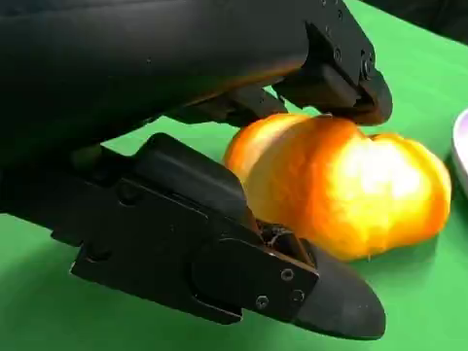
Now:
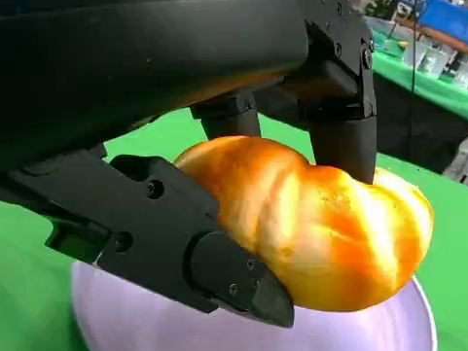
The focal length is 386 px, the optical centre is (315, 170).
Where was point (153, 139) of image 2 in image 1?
[427, 76]
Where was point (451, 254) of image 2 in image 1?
out of view
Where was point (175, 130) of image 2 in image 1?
[440, 70]
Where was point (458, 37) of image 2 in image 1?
out of view
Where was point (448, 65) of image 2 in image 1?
out of view
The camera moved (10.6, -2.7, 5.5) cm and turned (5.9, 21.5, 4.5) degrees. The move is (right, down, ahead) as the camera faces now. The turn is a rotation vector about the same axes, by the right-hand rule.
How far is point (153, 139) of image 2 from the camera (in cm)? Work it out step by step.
In image 1: (427, 76)
Lens distortion: small
Corrected for the turn = (427, 76) rotated by (-5.9, -21.5, -4.5) degrees = (273, 117)
Parallax in x = 273 − 153 = 120 px
Pixels from centre = 273 − 315 = -42 px
Depth = (focal length × move right − pixels from centre × move ahead) / parallax = (386 × 10.6 − (-42) × 5.5) / 120 = (4091.6 − (-231)) / 120 = 4322.6 / 120 = 36.0 cm
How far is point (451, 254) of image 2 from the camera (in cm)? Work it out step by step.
In image 1: out of view, so can't triangulate
Depth ≈ 36.2 cm
